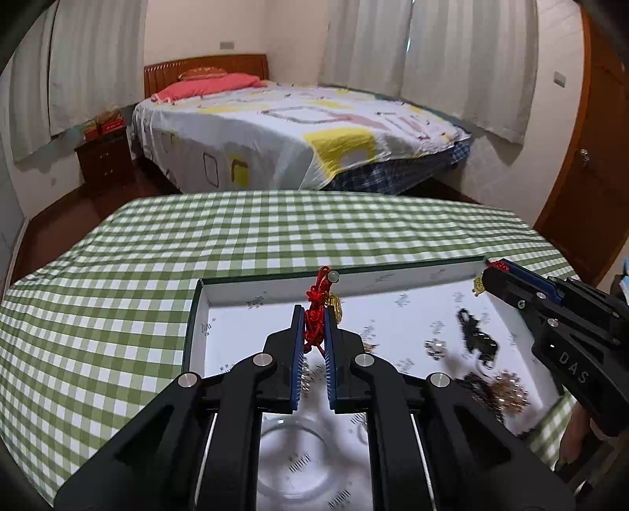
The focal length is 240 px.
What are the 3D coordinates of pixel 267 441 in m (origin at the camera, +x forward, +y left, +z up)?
(0.133, 0.034, -0.135)

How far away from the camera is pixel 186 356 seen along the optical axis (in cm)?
14.6

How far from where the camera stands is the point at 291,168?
0.454m

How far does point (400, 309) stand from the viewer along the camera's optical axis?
0.764 feet

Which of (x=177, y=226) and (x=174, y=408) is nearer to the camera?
(x=174, y=408)

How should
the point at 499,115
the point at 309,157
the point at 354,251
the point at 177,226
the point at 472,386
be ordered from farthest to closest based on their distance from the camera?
the point at 499,115 > the point at 309,157 > the point at 177,226 > the point at 354,251 > the point at 472,386

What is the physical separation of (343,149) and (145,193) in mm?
1507

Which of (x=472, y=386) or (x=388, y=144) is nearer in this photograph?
(x=472, y=386)

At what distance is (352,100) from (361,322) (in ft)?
4.329

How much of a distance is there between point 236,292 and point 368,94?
1870 millimetres

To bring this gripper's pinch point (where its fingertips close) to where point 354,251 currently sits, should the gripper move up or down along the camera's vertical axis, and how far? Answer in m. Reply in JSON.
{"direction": "up", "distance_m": 0.038}

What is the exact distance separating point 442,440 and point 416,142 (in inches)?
35.51

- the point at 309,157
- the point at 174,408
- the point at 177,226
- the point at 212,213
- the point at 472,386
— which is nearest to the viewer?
the point at 174,408

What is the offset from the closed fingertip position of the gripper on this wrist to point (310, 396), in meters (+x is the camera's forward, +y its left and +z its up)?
(0.033, 0.003, -0.075)

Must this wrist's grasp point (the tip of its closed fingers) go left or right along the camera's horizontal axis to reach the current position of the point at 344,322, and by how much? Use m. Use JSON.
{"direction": "right", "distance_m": 0.028}

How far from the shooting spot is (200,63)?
1574mm

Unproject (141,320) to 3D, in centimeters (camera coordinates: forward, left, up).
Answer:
(19.3, 17.6, -6.8)

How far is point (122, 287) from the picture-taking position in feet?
0.717

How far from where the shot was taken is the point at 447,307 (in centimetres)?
23.5

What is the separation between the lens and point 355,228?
1.176 feet

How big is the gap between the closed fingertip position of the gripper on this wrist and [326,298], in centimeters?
1.4

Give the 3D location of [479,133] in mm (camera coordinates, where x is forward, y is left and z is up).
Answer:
(1190, -1094, 801)

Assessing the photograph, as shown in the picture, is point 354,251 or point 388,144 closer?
point 354,251

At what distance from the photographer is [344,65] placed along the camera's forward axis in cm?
150.2

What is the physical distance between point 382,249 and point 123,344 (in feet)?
1.070

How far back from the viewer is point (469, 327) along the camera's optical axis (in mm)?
209

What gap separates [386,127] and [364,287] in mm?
642
